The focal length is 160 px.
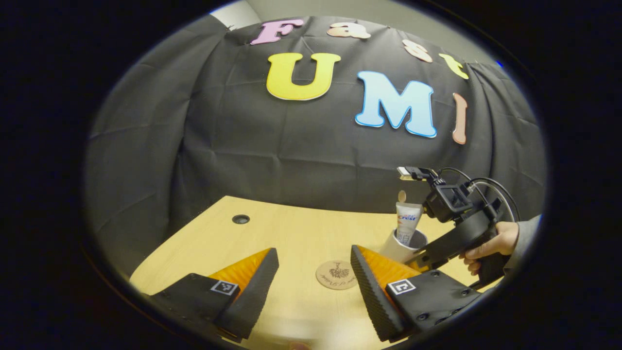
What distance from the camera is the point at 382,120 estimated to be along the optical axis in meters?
0.602

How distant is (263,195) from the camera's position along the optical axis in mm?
710

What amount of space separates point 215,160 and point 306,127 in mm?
487

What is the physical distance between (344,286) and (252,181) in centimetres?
61.9

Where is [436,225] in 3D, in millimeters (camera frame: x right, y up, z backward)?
(537, -234, -482)

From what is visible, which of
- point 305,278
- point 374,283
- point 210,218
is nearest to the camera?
point 374,283

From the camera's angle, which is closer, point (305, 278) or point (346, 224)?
point (305, 278)

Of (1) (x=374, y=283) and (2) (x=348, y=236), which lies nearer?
(1) (x=374, y=283)

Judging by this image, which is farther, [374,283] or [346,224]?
[346,224]

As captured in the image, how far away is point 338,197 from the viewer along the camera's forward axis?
68.8 centimetres

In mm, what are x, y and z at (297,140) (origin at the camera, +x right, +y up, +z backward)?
(-62, 186, -652)

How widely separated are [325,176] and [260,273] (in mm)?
597

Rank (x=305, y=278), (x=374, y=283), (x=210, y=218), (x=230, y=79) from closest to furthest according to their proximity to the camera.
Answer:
(x=374, y=283), (x=305, y=278), (x=210, y=218), (x=230, y=79)

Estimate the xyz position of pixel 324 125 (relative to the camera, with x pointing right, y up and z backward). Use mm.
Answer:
(55, 258, -632)

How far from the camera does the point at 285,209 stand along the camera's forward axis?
578mm

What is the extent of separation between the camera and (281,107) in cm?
62.3

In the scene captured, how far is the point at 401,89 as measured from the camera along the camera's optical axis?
54.7 centimetres

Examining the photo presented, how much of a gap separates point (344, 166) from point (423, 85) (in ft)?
2.233

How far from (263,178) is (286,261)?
0.472m

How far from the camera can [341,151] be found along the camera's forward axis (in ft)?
2.125

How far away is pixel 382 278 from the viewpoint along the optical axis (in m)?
0.078

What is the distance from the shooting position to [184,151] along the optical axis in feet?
2.123

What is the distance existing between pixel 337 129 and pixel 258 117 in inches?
14.25
